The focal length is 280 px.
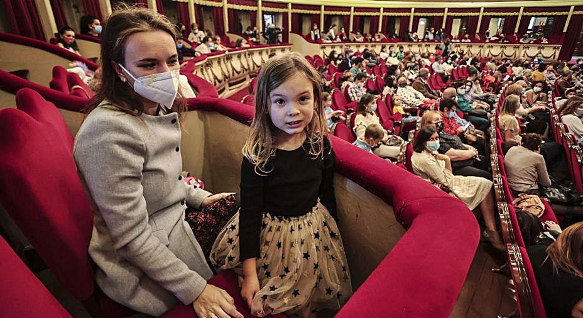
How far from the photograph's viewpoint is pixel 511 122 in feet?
12.2

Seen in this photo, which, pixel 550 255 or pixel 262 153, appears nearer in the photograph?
pixel 262 153

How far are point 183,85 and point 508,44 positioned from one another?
18.3 meters

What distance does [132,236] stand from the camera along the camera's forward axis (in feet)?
2.37

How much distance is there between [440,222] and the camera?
64 centimetres

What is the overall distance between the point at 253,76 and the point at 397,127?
224 inches

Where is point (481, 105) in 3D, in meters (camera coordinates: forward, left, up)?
(5.55, -3.73, 1.04)

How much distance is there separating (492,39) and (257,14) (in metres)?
13.0

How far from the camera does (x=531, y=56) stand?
14641 mm

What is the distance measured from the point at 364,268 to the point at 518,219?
58.3 inches

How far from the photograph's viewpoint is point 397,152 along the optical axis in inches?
122

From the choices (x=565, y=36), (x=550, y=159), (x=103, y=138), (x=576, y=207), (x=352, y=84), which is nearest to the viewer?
(x=103, y=138)

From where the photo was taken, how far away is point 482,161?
3.31 meters

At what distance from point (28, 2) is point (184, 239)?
263 inches

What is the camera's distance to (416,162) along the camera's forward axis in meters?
2.48

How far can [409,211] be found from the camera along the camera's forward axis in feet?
2.31

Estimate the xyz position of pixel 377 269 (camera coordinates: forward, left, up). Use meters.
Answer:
(0.55, -0.17, -0.22)

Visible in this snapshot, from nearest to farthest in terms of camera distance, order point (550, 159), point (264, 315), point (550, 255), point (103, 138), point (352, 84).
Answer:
point (103, 138)
point (264, 315)
point (550, 255)
point (550, 159)
point (352, 84)

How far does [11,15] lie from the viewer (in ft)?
15.9

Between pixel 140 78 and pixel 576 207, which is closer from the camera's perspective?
pixel 140 78

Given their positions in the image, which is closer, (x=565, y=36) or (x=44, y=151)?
(x=44, y=151)

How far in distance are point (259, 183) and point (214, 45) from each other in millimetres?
7748

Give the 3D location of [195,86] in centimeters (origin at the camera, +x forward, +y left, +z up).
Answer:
(258, 87, 66)
